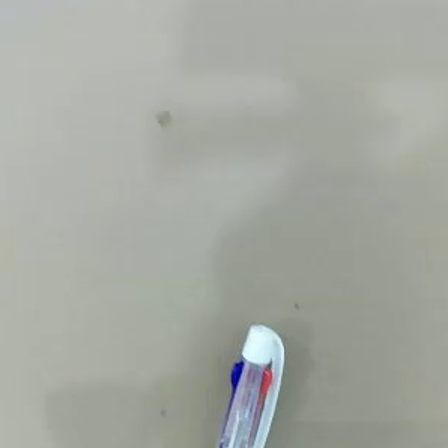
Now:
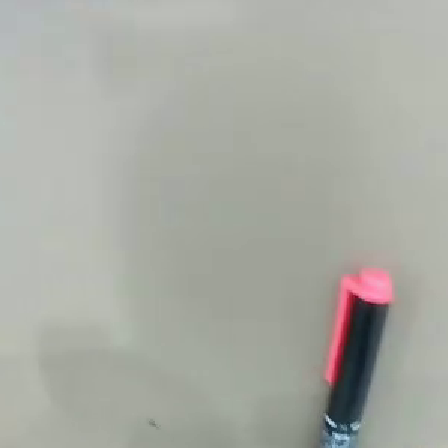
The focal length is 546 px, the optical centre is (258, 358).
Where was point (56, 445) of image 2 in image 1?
out of view
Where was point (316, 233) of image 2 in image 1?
out of view
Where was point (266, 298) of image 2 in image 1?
out of view
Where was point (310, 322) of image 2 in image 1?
out of view
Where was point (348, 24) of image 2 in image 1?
out of view
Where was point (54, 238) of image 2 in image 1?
out of view
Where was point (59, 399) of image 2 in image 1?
out of view
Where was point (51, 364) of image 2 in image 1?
out of view
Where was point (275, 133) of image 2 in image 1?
out of view
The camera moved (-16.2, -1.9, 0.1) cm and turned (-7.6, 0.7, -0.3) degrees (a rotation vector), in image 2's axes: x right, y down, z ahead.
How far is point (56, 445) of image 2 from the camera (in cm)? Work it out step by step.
Same point in image 1: out of view, so can't triangulate
Depth by eye ≈ 18.0 cm
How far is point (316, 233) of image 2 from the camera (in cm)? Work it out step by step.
Same point in image 1: out of view, so can't triangulate
Depth by eye ≈ 13.8 cm
